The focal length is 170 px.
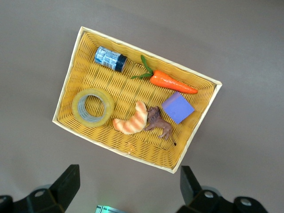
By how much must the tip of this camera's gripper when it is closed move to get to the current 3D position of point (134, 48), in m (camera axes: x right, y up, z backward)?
(-0.009, 0.205, -0.262)

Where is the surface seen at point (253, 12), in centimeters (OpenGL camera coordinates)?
(30.3, 25.9, -46.5)

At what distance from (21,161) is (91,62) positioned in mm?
430

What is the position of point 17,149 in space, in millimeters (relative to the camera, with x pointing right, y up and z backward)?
(-431, -144, -583)

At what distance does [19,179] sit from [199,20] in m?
0.79

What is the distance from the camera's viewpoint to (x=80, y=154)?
0.58 metres

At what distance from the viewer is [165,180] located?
58.0 centimetres

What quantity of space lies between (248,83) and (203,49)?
6.69 inches

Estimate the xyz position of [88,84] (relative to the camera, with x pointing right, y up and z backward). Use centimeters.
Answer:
(-16.5, 7.0, -52.1)

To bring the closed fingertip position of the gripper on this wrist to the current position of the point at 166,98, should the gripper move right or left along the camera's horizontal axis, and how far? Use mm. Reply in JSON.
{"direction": "right", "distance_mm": 83}

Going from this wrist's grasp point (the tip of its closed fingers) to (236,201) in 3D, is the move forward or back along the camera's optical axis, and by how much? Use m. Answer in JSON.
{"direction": "back", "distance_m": 0.066}

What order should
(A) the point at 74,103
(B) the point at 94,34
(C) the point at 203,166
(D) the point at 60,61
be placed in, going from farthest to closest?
(C) the point at 203,166 → (D) the point at 60,61 → (A) the point at 74,103 → (B) the point at 94,34

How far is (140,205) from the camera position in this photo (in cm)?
60.6

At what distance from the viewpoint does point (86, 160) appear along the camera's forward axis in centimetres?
58.0

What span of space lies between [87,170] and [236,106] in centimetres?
52.6

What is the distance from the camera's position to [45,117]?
0.56 metres

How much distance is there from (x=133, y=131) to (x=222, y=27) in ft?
1.28

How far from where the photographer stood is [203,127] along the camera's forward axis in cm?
53.5

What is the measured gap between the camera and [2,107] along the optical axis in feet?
1.82

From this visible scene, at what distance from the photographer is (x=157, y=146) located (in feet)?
1.80

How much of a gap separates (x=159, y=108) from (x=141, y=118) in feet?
0.20

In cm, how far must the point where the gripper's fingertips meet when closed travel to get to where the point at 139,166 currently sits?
43.2

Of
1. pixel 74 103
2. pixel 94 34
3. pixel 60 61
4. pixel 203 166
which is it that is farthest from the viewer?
pixel 203 166

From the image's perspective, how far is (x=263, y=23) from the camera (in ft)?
1.54

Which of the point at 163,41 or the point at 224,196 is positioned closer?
the point at 163,41

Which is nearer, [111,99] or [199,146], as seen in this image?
[111,99]

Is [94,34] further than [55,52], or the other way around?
[55,52]
